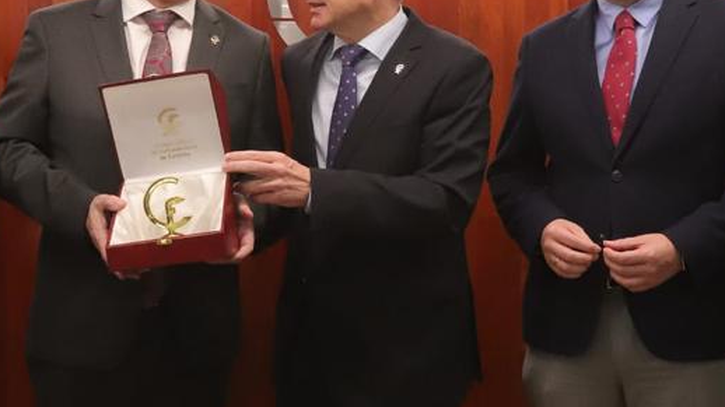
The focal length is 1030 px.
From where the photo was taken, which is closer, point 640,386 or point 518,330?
point 640,386

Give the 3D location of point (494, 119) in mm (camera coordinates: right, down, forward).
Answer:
(463, -297, 3636)

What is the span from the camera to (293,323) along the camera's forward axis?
2465 millimetres

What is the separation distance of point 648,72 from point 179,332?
1.23 m

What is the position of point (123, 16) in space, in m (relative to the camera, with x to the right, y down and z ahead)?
(-0.58, -0.46, 2.48)

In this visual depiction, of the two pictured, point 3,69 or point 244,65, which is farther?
point 3,69

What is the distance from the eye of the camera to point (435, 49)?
8.08 feet

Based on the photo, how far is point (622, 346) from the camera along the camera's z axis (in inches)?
94.2

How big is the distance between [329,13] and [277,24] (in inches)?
39.7

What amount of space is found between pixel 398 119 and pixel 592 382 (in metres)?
0.76

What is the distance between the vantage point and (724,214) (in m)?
2.28

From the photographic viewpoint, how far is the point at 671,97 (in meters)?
2.33

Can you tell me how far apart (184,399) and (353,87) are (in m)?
0.85

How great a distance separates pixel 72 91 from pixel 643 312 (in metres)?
1.40

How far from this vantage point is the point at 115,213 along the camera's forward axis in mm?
2200

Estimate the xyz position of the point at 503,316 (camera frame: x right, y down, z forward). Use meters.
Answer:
(0.50, 0.41, 3.76)

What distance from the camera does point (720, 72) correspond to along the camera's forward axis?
7.69 ft

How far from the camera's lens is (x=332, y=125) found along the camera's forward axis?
8.13ft

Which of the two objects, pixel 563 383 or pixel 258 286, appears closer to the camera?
pixel 563 383

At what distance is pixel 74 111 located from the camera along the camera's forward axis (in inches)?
93.3

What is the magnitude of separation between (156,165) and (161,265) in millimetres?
221
